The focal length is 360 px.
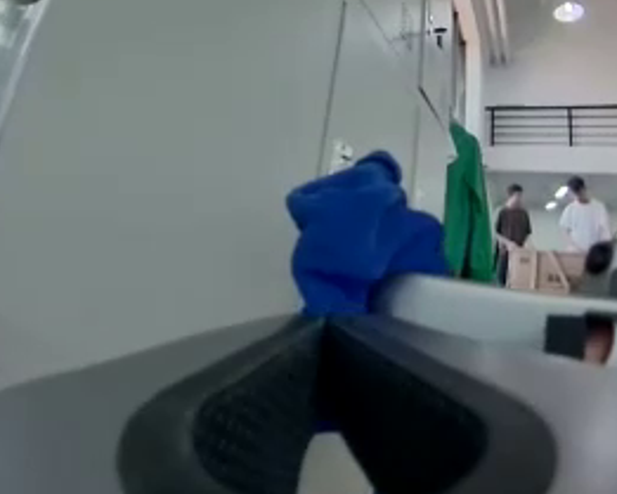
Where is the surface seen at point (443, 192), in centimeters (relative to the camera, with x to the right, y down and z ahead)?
(30.8, -11.4, 78.1)

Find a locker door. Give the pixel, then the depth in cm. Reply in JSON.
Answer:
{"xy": [93, 145], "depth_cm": 14.3}

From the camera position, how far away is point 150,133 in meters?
0.17

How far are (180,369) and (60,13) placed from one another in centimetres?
14.8

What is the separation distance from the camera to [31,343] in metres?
0.14

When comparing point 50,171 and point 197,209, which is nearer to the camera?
point 50,171

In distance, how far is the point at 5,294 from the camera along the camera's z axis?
12.6cm

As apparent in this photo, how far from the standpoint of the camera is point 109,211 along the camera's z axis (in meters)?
0.16

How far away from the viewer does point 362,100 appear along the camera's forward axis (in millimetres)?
365

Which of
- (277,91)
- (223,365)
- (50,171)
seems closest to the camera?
(223,365)

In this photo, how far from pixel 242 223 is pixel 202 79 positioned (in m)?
0.10

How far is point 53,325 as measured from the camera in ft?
0.48

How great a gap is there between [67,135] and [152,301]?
98 millimetres

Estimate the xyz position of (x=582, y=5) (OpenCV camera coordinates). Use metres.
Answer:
(4.216, -3.299, 3.687)

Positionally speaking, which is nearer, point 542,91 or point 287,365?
point 287,365

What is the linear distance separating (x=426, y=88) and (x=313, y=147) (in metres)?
0.40

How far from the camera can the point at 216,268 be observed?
0.748ft

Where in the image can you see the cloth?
(351, 232)

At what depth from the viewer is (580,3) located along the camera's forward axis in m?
3.64
